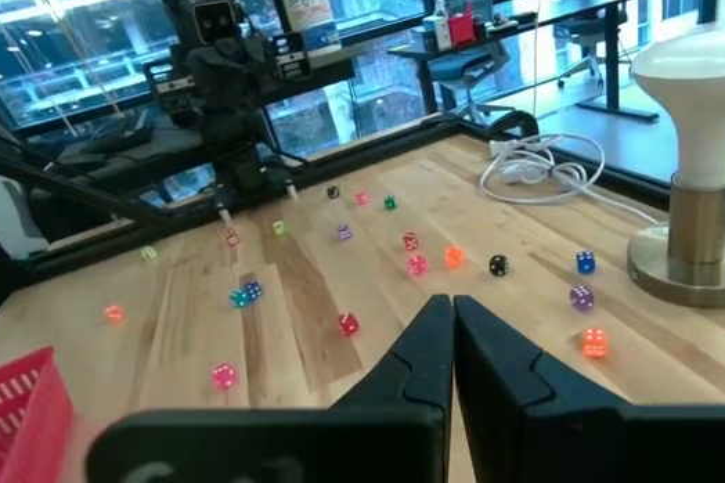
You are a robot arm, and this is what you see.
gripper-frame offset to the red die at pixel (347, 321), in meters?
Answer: In the end effector's own frame, reaching the red die at pixel (347, 321) takes a move of 0.069 m left, 0.152 m down and 0.240 m forward.
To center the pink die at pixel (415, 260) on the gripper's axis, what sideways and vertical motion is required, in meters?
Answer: To center the pink die at pixel (415, 260) on the tool axis, the gripper moves 0.011 m left and 0.127 m down.
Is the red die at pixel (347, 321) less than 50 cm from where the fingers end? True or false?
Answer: True.
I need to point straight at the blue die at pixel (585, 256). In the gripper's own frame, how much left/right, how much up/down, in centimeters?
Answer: The gripper should go 13.6 cm right and 9.8 cm down.
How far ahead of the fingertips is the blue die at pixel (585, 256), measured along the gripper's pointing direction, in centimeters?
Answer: I'd say 25.8 cm.
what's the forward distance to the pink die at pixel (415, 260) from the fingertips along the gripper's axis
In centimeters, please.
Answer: Close to 31.3 cm.
